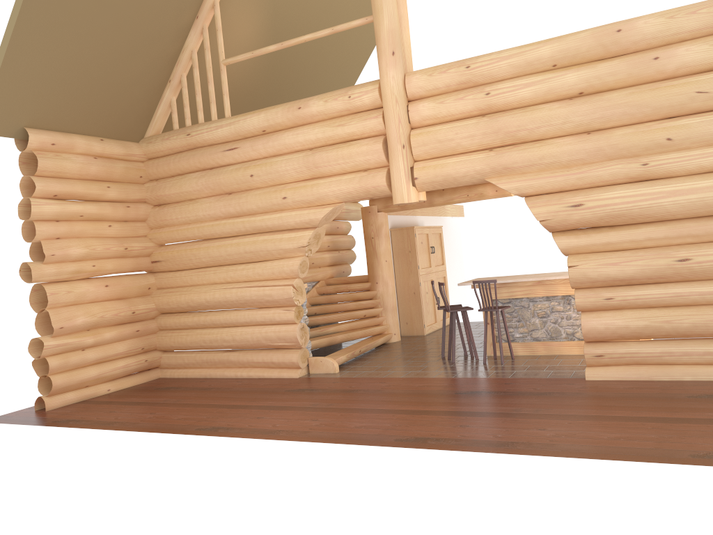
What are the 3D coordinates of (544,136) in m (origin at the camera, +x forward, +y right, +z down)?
(8.23, 2.51, -1.74)

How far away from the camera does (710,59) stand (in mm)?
7286

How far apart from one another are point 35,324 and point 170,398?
2.51 meters

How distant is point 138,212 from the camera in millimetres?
11222

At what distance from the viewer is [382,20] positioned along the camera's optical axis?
354 inches

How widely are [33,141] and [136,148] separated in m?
2.10

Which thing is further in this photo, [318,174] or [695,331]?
[318,174]

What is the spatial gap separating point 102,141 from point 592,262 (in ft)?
27.0

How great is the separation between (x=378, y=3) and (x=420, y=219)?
7.17m

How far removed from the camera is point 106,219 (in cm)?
1069

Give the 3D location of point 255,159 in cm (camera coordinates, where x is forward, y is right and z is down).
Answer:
(1047, -171, -184)

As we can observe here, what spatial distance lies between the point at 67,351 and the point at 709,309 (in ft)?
30.4

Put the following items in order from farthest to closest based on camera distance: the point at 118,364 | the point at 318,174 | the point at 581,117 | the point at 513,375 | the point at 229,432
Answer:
1. the point at 118,364
2. the point at 318,174
3. the point at 513,375
4. the point at 581,117
5. the point at 229,432

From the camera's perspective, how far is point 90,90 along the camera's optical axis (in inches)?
395

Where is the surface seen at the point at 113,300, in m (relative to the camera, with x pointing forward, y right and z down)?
(10.83, -4.27, 0.58)

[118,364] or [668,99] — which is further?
[118,364]

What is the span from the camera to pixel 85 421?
852 cm

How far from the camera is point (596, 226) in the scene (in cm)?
800

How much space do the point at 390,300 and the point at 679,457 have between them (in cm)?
831

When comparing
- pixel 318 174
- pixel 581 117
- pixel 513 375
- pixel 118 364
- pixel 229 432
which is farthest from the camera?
pixel 118 364

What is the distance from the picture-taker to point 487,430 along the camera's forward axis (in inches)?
247

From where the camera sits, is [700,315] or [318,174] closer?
[700,315]

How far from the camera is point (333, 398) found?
8425 mm
